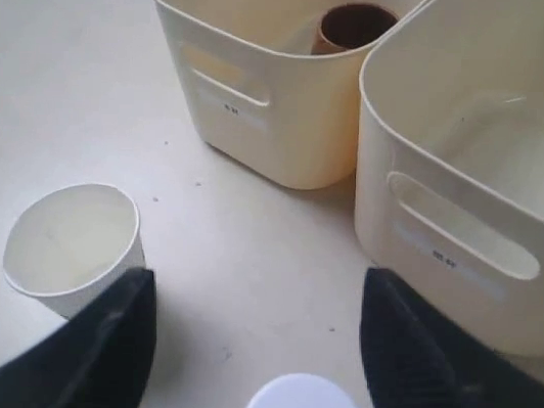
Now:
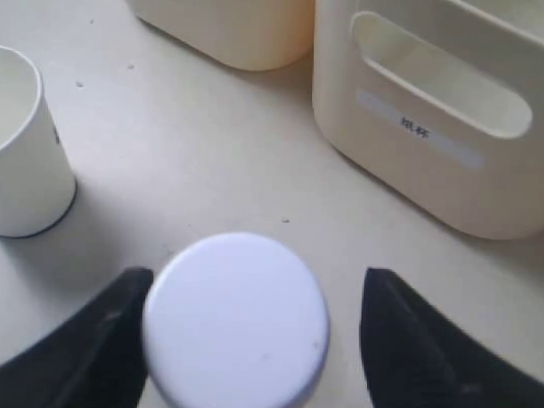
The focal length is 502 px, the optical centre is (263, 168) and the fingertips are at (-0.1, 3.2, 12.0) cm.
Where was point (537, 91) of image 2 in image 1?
[541, 251]
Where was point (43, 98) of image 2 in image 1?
[138, 230]
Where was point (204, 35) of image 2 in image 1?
[262, 161]
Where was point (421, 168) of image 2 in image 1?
[452, 291]
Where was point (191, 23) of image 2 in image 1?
[252, 152]
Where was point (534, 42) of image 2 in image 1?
[539, 220]
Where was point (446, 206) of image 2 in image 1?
[475, 321]
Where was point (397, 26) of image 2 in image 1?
[425, 187]
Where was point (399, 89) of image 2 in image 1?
[429, 229]
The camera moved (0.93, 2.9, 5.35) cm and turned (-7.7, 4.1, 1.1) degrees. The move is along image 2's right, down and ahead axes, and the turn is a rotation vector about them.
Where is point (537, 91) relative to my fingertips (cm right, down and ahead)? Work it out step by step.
Match in image 1: (541, 251)
Lens distortion: small
With the camera's turn undone = (541, 251) rotated by (7.7, -4.1, -1.1) degrees = (494, 176)
Parallax in y = 176 - 91 = 85 px
Pixels from centre = 176 - 168 = 8 px
Depth = (focal length * move down - pixels from centre * move ahead) / parallax = (502 * 2.9 - 8 * 5.35) / 85 = (1455.8 - 42.8) / 85 = 1413 / 85 = 16.6 cm
Right of the camera = (x - centre x) * depth / focal length = (537 - 263) * 16.6 / 502 = 9.1 cm
Down from the camera = (y - centre y) * depth / focal length = (91 - 168) * 16.6 / 502 = -2.5 cm
From the fingertips = (right, down, depth) - fingertips = (9.1, -2.5, 16.6) - (-0.1, 3.2, 12.0) = (9.2, -5.7, 4.6) cm
Between the fingers? no
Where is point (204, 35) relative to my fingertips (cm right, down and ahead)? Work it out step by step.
Match in image 1: (262, 161)
Lens distortion: small
With the camera's turn undone = (262, 161) rotated by (7.7, -4.1, -1.1) degrees = (225, 93)
Parallax in y = 93 - 35 = 58 px
Pixels from centre = 93 - 168 = -75 px
Depth = (focal length * move down - pixels from centre * move ahead) / parallax = (502 * 2.9 - (-75) * 5.35) / 58 = (1455.8 - (-401.25)) / 58 = 1857.05 / 58 = 32.0 cm
Right of the camera = (x - centre x) * depth / focal length = (204 - 263) * 32.0 / 502 = -3.8 cm
Down from the camera = (y - centre y) * depth / focal length = (35 - 168) * 32.0 / 502 = -8.5 cm
From the fingertips = (right, down, depth) - fingertips = (-3.8, -8.5, 32.0) - (-0.1, 3.2, 12.0) = (-3.7, -11.7, 20.0) cm
Between the fingers? no
